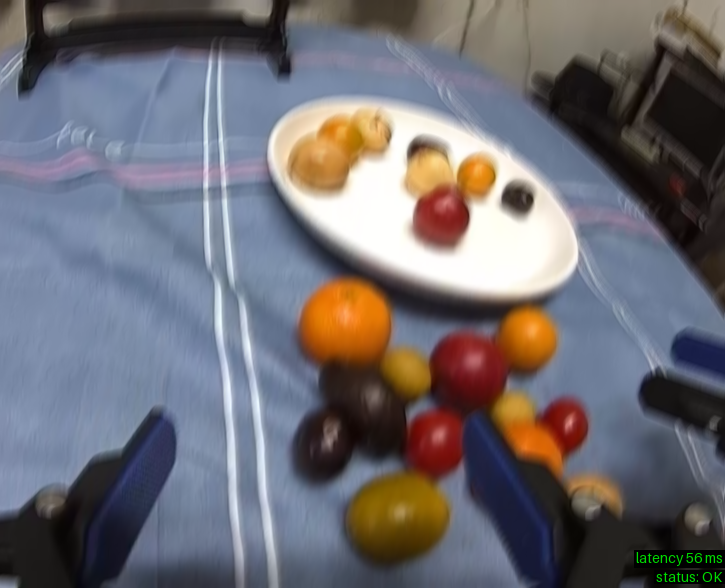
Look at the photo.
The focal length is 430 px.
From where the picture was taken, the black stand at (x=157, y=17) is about 43.3cm away.
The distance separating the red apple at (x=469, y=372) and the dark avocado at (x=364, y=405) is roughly 5.9cm.
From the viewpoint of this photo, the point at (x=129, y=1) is 82.9cm away.
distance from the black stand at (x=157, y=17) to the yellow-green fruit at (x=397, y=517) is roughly 60.2cm
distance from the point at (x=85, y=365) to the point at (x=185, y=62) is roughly 44.6cm
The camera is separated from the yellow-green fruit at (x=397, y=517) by 14.3cm.
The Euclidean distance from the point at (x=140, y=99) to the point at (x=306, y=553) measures 41.9cm.
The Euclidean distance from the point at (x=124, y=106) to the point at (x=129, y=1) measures 86.0cm.
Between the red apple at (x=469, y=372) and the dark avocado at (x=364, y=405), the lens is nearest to the dark avocado.
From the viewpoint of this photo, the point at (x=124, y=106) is 34.8cm away.
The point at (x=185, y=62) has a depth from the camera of 45.9cm.
